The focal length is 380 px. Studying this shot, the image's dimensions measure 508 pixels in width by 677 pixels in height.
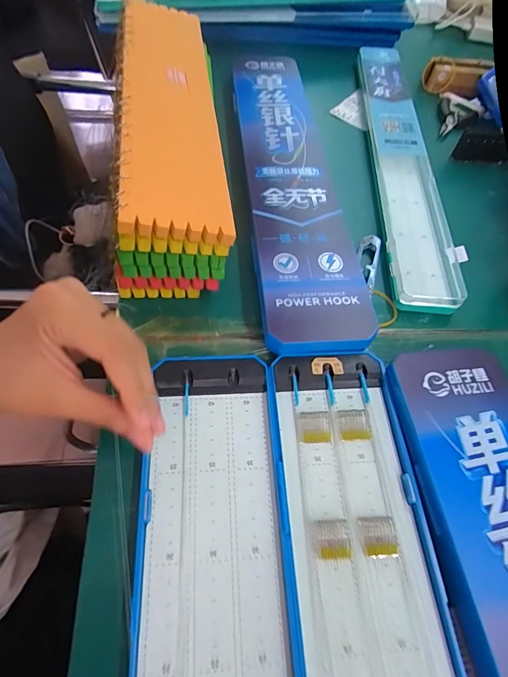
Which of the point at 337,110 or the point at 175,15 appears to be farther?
the point at 337,110

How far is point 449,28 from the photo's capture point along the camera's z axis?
66.5cm

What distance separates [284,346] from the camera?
0.925ft

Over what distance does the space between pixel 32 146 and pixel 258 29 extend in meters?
0.55

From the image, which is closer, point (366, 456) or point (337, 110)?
point (366, 456)

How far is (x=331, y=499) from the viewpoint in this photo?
0.25 m

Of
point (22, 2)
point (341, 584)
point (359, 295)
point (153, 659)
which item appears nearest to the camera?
point (153, 659)

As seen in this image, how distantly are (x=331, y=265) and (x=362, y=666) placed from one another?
266 mm

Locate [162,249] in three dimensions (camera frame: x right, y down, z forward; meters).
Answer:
(-0.067, -0.065, 0.277)

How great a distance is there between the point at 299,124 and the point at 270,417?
1.132ft

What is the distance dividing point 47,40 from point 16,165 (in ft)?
2.52

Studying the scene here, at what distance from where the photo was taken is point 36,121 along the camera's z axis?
0.77 meters

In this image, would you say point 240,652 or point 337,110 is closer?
point 240,652

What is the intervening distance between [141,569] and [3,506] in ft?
0.71

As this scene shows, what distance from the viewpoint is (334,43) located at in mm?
581

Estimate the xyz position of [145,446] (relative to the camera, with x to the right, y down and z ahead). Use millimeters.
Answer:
(-62, 62, 217)

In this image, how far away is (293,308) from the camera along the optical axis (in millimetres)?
294

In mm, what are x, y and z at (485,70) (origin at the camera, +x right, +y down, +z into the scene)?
(324, -374, 528)

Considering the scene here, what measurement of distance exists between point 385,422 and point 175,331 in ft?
0.57

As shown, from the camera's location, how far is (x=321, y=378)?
284 millimetres

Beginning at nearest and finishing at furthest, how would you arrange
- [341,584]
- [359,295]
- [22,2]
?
[341,584]
[359,295]
[22,2]

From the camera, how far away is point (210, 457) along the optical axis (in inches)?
10.05

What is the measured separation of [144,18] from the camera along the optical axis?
15.89 inches
